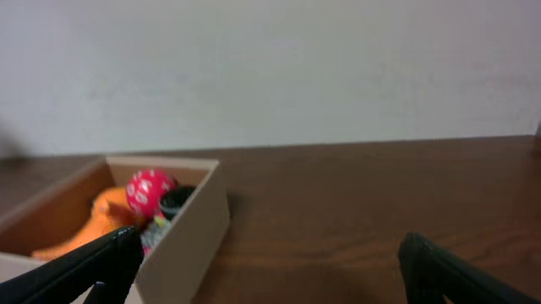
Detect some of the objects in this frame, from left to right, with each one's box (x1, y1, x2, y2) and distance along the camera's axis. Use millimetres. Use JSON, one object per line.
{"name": "white cardboard box", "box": [0, 157, 229, 304], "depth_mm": 253}
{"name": "orange toy", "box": [32, 187, 145, 261], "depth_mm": 318}
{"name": "pink ball", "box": [126, 169, 177, 217], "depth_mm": 335}

